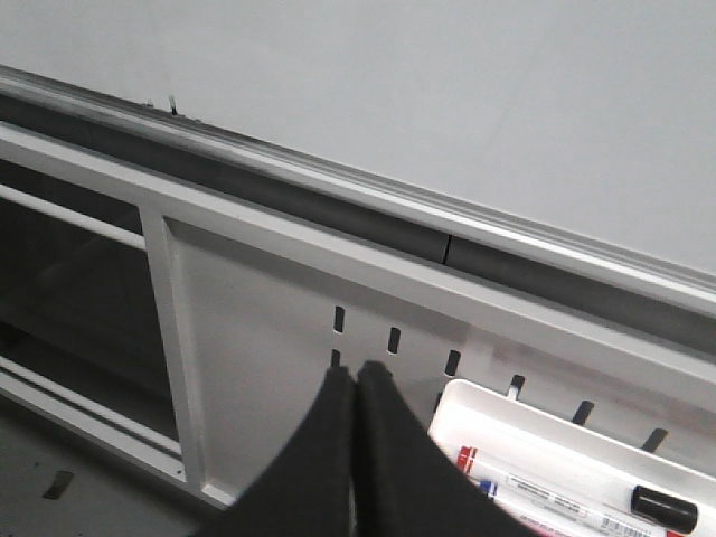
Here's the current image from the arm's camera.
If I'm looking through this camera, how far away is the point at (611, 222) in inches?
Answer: 9.8 inches
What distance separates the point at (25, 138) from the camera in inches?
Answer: 15.4 inches
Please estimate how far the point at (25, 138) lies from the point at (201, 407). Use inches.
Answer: 10.6 inches
